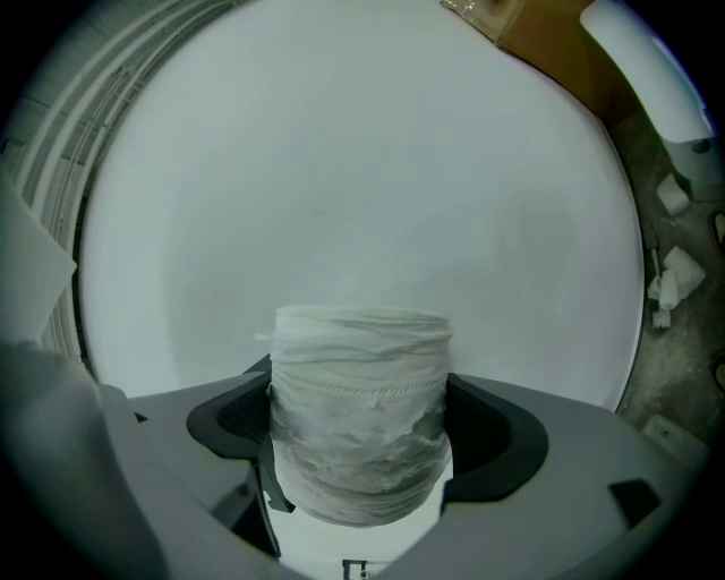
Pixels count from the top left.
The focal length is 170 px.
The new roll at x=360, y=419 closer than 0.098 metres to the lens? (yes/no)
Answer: yes
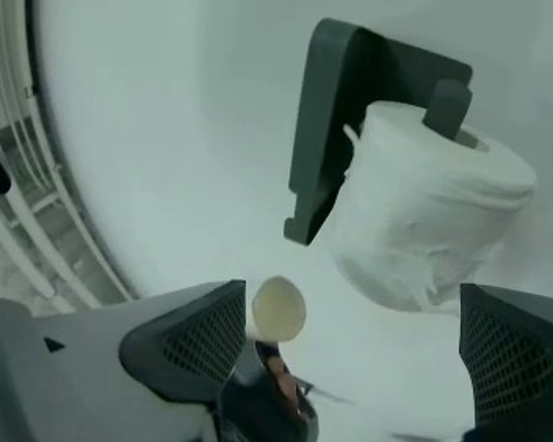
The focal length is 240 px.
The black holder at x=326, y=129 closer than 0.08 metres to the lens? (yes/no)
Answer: no
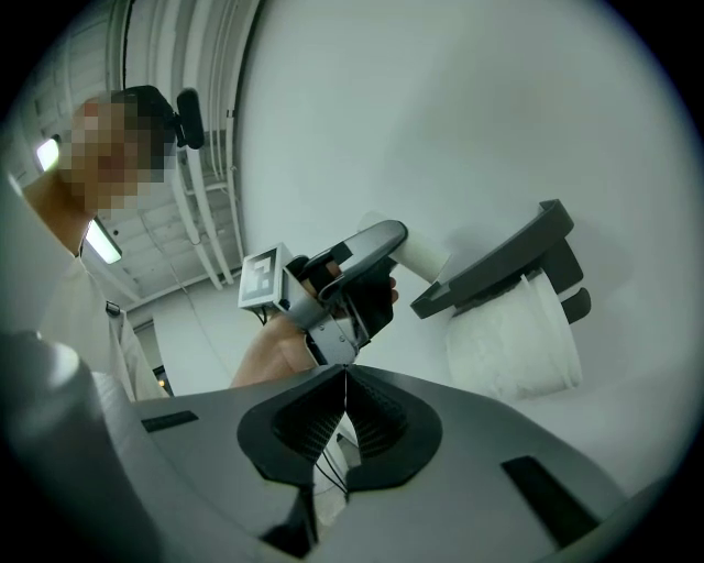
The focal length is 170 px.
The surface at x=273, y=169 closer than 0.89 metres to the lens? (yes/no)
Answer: yes
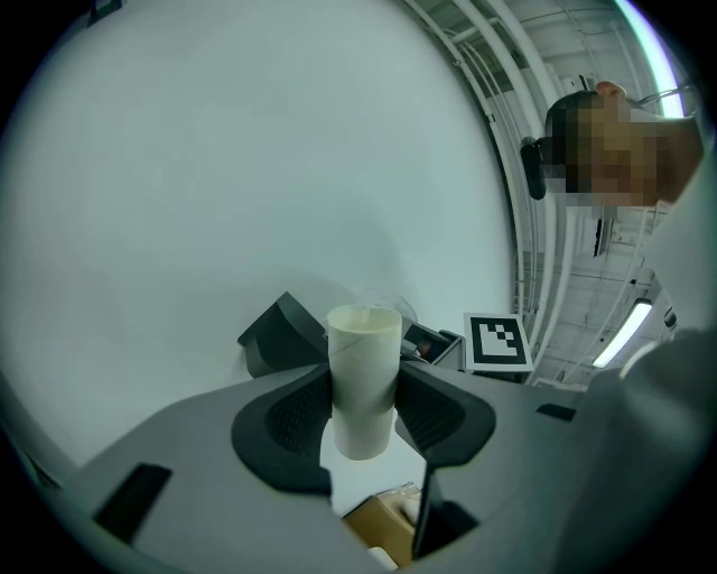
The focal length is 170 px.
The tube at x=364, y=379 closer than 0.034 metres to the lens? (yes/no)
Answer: no
